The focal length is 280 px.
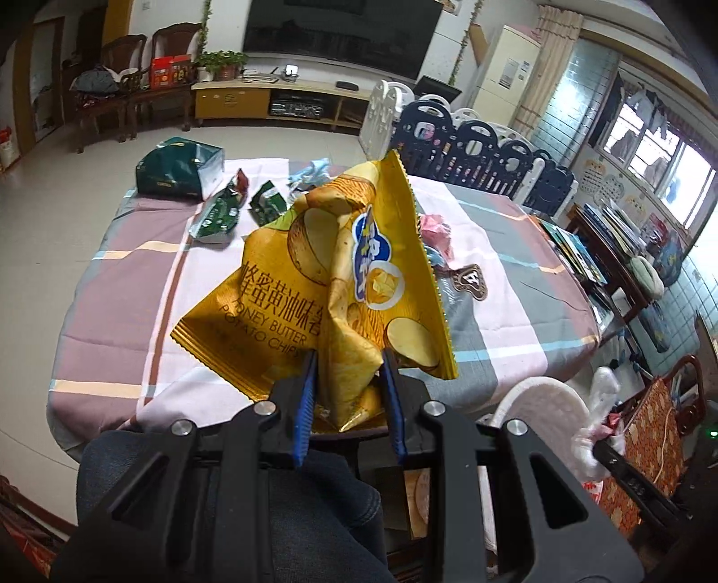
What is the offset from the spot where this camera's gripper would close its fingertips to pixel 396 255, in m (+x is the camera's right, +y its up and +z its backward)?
(0.025, 0.052, -0.010)

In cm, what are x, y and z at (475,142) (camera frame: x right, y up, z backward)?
(85.1, 97.1, -151.0)

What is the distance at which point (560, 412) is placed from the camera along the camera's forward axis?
0.32 m

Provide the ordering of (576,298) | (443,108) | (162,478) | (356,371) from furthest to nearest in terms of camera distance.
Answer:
(443,108), (576,298), (356,371), (162,478)

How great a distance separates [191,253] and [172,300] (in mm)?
82

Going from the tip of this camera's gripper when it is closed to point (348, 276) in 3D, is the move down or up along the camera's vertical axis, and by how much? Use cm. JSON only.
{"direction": "up", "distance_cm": 4.0}

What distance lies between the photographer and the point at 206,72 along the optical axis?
150.4 centimetres

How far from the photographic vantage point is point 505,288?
1.447ft

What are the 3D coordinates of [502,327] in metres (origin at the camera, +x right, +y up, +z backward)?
(0.241, -0.060, -0.377)

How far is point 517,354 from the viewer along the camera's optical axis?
0.35 meters

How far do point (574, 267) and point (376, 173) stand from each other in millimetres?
727

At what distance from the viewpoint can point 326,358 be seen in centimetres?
10.6

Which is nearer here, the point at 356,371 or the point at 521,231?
the point at 356,371

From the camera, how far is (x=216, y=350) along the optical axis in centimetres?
11.1

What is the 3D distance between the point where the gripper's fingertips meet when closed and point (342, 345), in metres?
0.03

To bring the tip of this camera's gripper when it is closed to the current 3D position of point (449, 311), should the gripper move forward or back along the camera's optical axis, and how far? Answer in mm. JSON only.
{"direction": "forward", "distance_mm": 237}

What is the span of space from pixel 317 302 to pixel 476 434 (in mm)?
80

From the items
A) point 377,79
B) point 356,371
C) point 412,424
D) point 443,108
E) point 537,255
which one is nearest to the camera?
point 412,424

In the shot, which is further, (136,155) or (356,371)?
(136,155)

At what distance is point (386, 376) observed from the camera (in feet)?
0.32

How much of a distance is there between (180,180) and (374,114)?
1818mm

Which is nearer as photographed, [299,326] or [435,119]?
[299,326]

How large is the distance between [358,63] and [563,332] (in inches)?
105.72

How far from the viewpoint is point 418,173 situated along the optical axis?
5.430ft

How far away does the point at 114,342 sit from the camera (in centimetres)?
22.3

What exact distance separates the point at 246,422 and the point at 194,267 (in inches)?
12.30

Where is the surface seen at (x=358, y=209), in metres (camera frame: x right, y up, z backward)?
(0.005, 0.035, -0.121)
